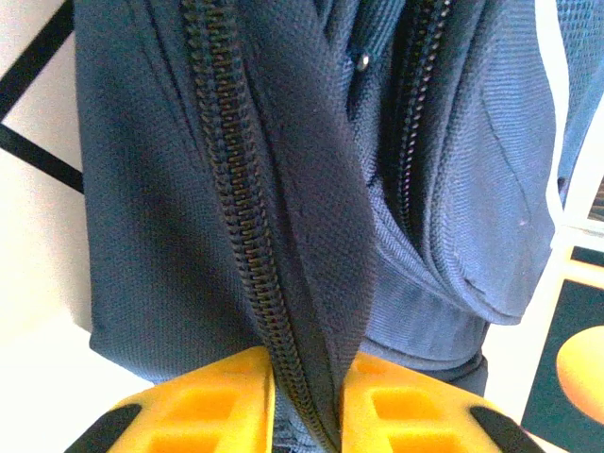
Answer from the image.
**Question:** If this photo were rotated a quarter turn anticlockwise, which part would the zipper @ (210, 19) end up in, bottom or top?
a: bottom
b: top
**Answer:** a

**Question:** Would the test x < width / 2 evaluate to true for the zipper @ (210, 19)?
a: no
b: yes
**Answer:** b

